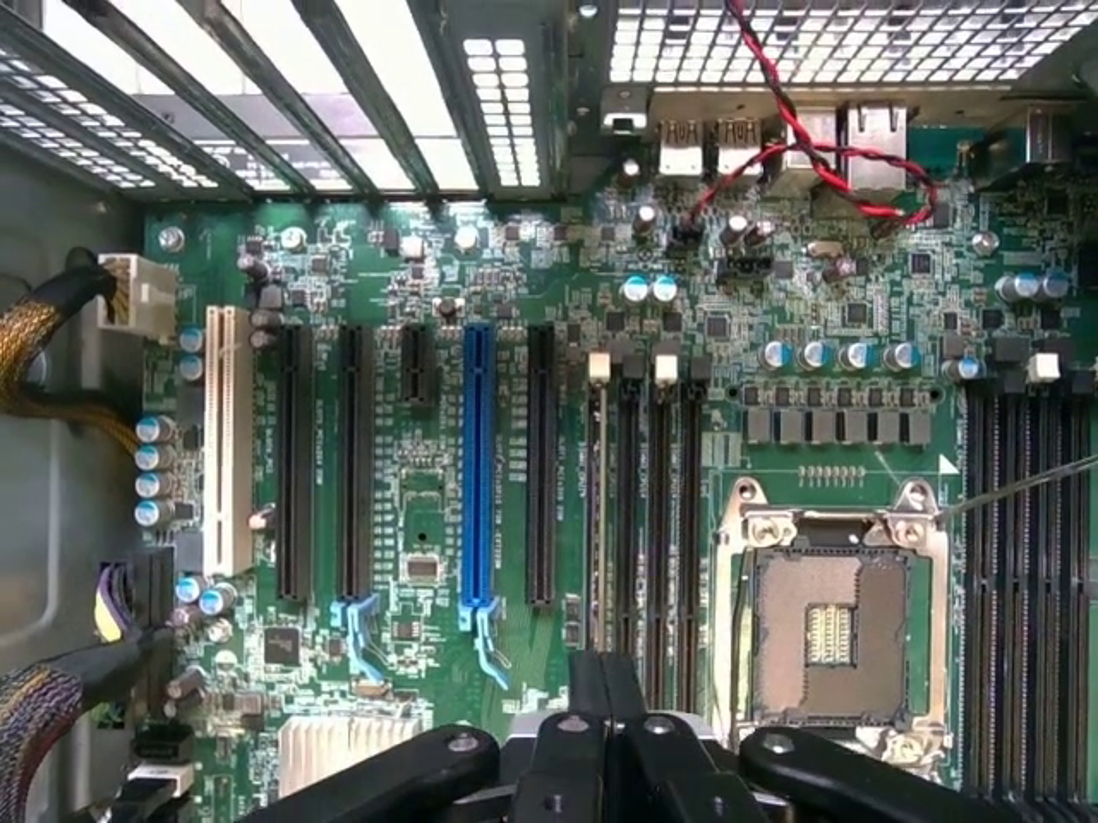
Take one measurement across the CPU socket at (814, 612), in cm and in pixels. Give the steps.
True size ≈ 7.7 cm
Opposite edges: (714, 611), (947, 615)
Size in pixels = √((947 − 714)² + (615 − 611)²) = 233 px
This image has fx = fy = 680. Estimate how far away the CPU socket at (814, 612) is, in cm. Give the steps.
Distance from the camera = focal length × true size / size in pixels = 680 × 7.7 / 233 = 22.5 cm
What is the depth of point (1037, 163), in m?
0.197
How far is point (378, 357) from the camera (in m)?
0.226
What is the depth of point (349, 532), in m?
0.222
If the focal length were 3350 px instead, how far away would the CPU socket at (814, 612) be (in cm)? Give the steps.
Distance from the camera = focal length × true size / size in pixels = 3350 × 7.7 / 233 = 110.7 cm
